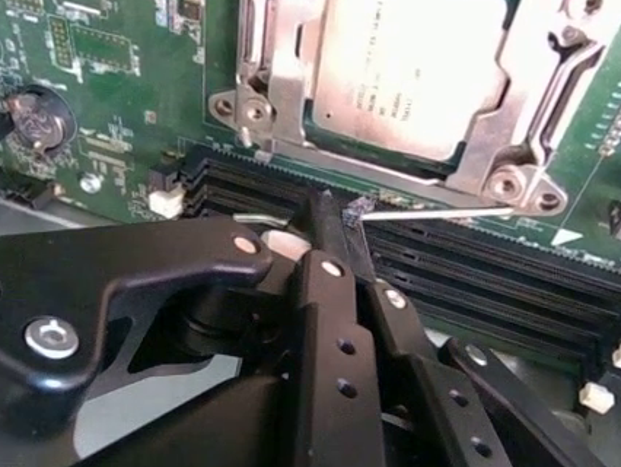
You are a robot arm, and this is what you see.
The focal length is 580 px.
### Depth of the spot at pixel (35,361) from the viewer in inches? Digits only.
2.6

### Which has the lower depth value, the spot at pixel (489,285) or the spot at pixel (38,444)?
spot at pixel (38,444)

### I'd like to know how much farther the spot at pixel (341,164) is than the spot at pixel (426,85) from where the camera is. Report lengths in inches. Digits only.
1.0

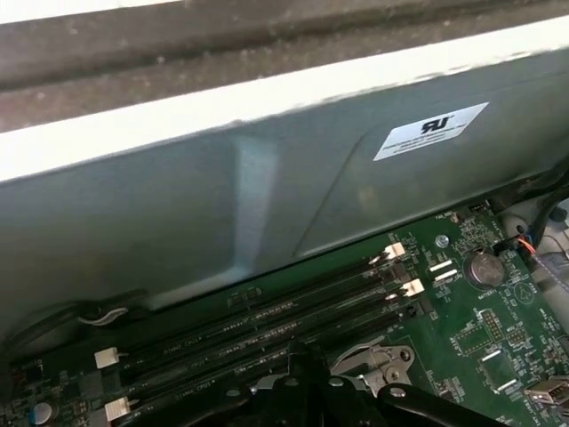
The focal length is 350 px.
### Depth of the spot at pixel (103,389) from the viewer in inches? Digits only.
5.4

### Which has the lower depth value, the spot at pixel (130,267) or the spot at pixel (175,41)?
spot at pixel (175,41)

### I'd like to know how much farther the spot at pixel (473,130) is than the spot at pixel (386,115) from where the camera is. Report lengths in inches. Digits only.
1.2

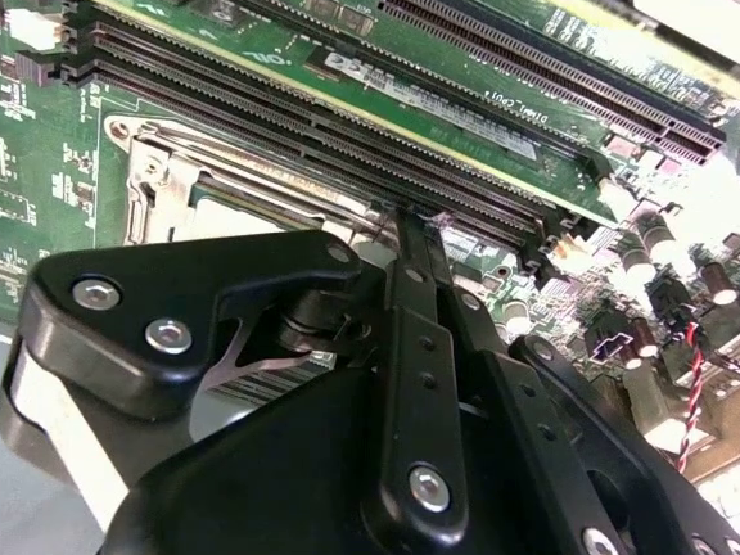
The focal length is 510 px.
### Depth of the spot at pixel (230,86) from the viewer in inches? Digits only.
5.3

### Which has the lower depth value, the spot at pixel (73,320) or the spot at pixel (289,111)?
spot at pixel (73,320)

### I'd like to know how much farther the spot at pixel (85,247) is than the spot at pixel (669,288) from where the camera is. Report lengths in inches. Digits only.
1.1

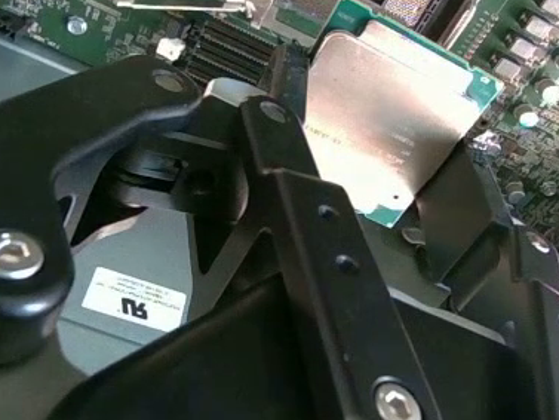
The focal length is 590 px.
### Depth of the spot at pixel (558,107) from the viewer in inches? Digits only.
9.8

### Which has the lower depth value, the spot at pixel (365,80) or the spot at pixel (530,371)?
spot at pixel (530,371)

### I'd like to know how much farther the spot at pixel (343,97) is than the spot at pixel (352,310) from where the camera is. Report lengths in inches. Digits only.
2.7

